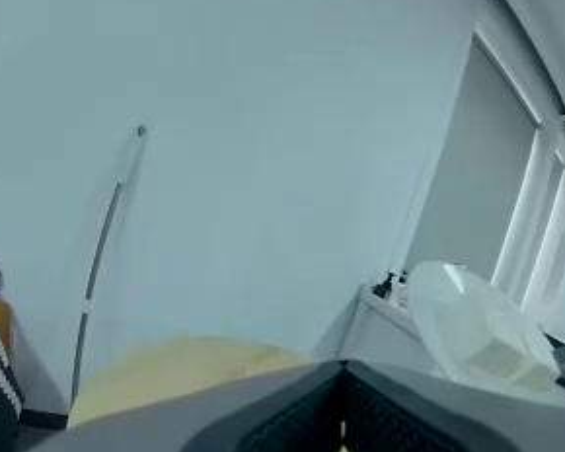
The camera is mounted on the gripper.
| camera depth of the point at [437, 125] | 1291 mm. |
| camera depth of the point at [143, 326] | 954 mm. |
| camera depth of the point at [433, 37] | 1166 mm. |
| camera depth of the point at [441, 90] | 1254 mm. |
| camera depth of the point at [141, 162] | 857 mm. |
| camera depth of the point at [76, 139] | 772 mm. |
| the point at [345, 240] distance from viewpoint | 1209 mm. |
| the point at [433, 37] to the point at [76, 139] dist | 1525 mm. |
